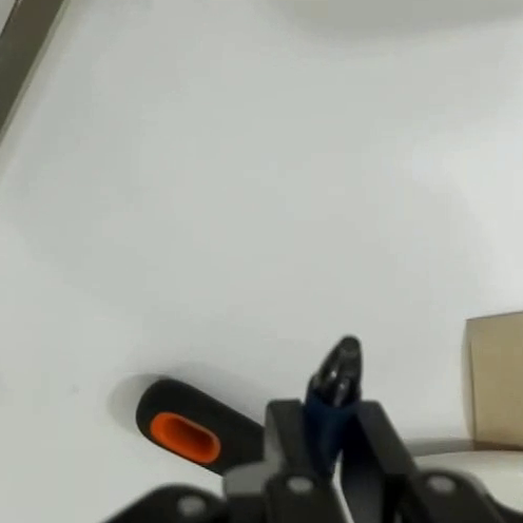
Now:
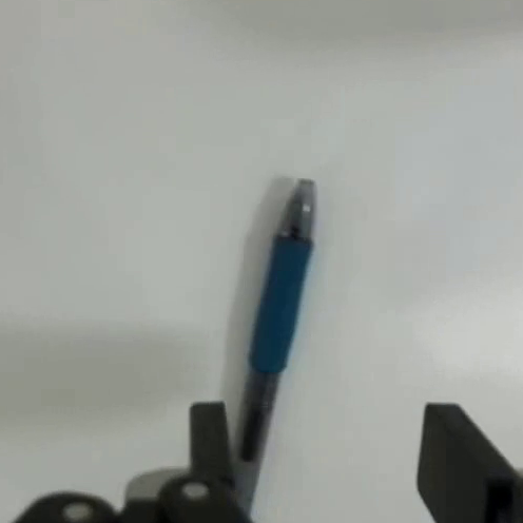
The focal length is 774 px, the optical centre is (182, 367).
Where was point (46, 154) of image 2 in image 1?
[180, 117]
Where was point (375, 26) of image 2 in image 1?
[389, 27]
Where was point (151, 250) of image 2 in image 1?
[246, 175]
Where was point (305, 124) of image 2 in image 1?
[345, 90]
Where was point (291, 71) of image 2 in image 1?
[336, 57]
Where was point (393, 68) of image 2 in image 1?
[401, 52]
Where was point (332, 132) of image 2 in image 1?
[362, 94]
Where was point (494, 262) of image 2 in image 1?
[468, 172]
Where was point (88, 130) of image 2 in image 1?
[206, 100]
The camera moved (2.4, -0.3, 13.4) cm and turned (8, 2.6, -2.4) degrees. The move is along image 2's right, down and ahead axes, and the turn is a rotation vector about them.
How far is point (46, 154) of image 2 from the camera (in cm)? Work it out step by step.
In image 1: (180, 117)
Lens distortion: small
Without the rotation = (180, 117) rotated by (-8, -2.6, 2.4) degrees = (153, 231)
Shift in x = 153 - 46 = 107 px
Pixels from centre = 153 - 182 = -29 px
Depth = (focal length * move right - pixels from centre * move ahead) / shift = (774 * 2.4 - (-29) * 13.4) / 107 = (1857.6 - (-388.6)) / 107 = 2246.2 / 107 = 21.0 cm
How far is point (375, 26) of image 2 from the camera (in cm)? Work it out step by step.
In image 1: (389, 27)
Lens distortion: small
Without the rotation = (389, 27) rotated by (-8, -2.6, 2.4) degrees = (354, 160)
Shift in y = 160 - 26 = 134 px
Pixels from centre = 160 - 367 = -207 px
Depth = (focal length * move down - pixels from centre * move ahead) / shift = (774 * (-0.3) - (-207) * 13.4) / 134 = (-232.2 - (-2773.8)) / 134 = 2541.6 / 134 = 19.0 cm
